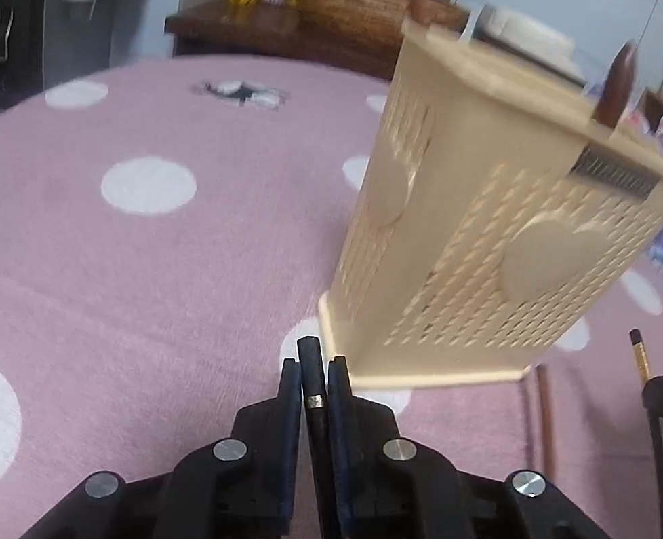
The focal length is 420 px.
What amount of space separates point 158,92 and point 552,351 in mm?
432

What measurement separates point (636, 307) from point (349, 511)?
418mm

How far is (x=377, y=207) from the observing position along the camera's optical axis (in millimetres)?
165

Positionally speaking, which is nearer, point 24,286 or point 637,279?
point 24,286

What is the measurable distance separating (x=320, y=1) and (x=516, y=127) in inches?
29.43

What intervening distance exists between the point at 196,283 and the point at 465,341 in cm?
14.5

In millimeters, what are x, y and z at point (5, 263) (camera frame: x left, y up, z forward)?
(190, 3, 188)

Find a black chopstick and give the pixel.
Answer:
(314, 386)

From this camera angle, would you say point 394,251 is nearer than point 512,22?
Yes

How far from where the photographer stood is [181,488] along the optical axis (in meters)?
0.062

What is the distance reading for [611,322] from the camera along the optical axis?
30.9 cm

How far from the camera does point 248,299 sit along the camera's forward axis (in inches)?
8.87

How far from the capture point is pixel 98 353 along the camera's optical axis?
6.84 inches

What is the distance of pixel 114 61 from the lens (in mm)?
776

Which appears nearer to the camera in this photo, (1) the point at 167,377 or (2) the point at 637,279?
(1) the point at 167,377

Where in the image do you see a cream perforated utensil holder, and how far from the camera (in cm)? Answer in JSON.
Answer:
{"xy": [504, 244], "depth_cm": 14.0}

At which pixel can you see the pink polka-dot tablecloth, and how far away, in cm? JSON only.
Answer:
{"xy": [77, 271], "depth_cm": 20.2}

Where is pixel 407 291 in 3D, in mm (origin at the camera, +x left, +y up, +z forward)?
(-29, -8, 155)

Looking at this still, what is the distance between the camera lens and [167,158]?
300 millimetres

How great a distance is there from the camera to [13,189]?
22.9 cm
